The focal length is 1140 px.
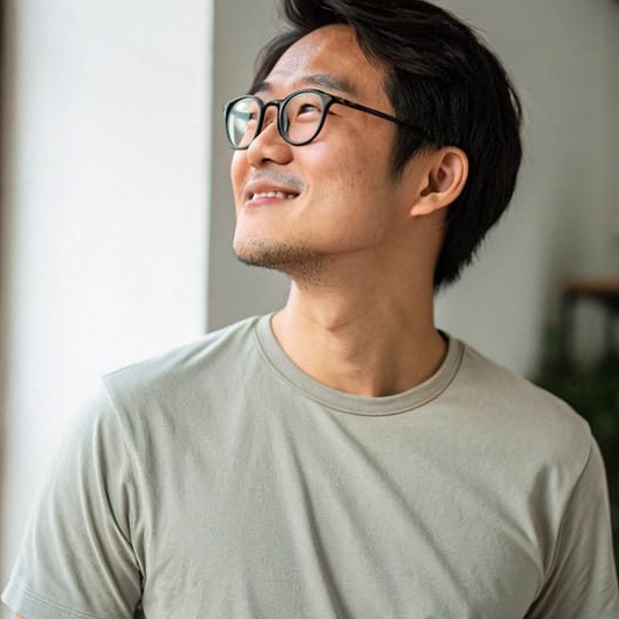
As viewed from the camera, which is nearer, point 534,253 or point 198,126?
point 198,126

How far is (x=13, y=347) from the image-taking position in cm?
249

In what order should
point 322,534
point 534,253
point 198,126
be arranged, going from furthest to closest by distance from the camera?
point 534,253
point 198,126
point 322,534

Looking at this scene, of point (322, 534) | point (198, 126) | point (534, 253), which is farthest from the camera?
point (534, 253)

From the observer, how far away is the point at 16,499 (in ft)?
8.11

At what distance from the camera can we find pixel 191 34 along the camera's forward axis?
2.24m

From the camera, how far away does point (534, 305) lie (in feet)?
12.9

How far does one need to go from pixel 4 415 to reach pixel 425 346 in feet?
4.00

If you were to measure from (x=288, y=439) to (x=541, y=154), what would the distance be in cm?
260

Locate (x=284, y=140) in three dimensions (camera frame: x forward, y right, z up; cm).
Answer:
(150, -3, 22)

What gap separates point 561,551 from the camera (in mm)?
1591

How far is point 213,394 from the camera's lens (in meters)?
1.50

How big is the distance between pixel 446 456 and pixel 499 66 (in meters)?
0.57

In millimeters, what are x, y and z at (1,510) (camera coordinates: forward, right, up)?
(2487, -670, -438)

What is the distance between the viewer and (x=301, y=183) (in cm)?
148

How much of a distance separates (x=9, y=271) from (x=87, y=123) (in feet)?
1.24

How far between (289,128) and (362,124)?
0.32ft

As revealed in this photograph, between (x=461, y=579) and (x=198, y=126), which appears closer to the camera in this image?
(x=461, y=579)

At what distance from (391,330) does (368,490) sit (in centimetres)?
23

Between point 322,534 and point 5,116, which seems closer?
point 322,534

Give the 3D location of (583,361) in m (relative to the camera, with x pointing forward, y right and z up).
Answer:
(4.37, 1.05, -0.20)

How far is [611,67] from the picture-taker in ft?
15.3

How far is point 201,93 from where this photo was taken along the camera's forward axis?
223 centimetres
